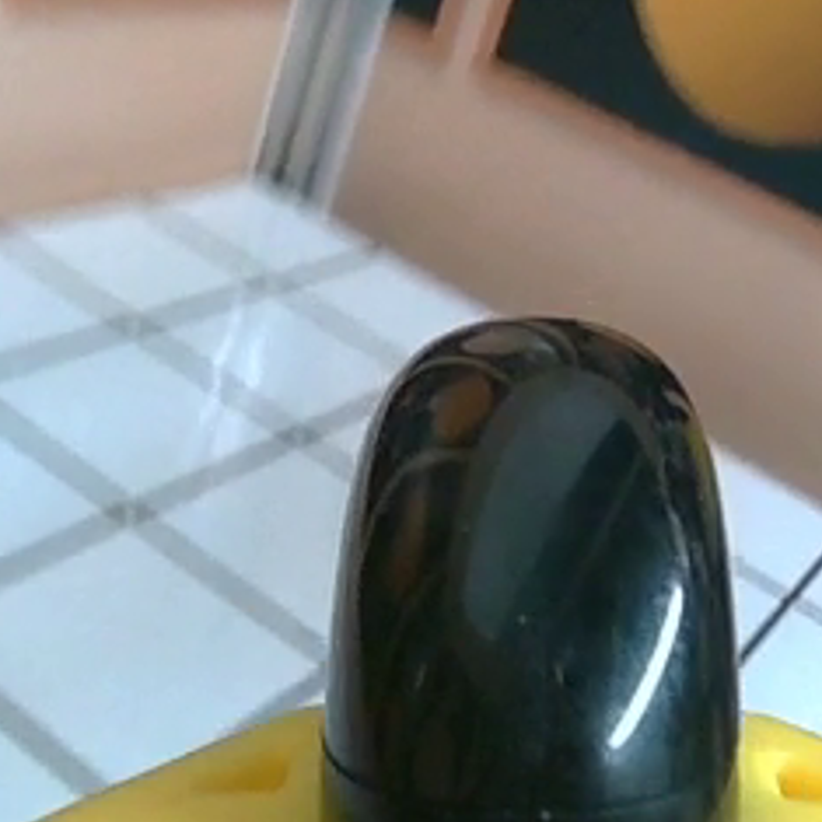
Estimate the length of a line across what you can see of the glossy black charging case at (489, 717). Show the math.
Real span ≈ 2.0 cm
Edge pixels: (327, 717), (739, 717)
Span in the image = 739 - 327 = 412 px
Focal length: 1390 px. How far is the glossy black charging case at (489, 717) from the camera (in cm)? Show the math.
Distance = focal length × real span / span in the image = 1390 × 2.0 / 412 = 6.7 cm
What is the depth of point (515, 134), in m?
0.820
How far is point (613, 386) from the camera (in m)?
0.074
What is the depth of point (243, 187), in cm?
81.2
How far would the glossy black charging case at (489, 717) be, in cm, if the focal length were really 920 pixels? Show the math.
Distance = focal length × real span / span in the image = 920 × 2.0 / 412 = 4.5 cm
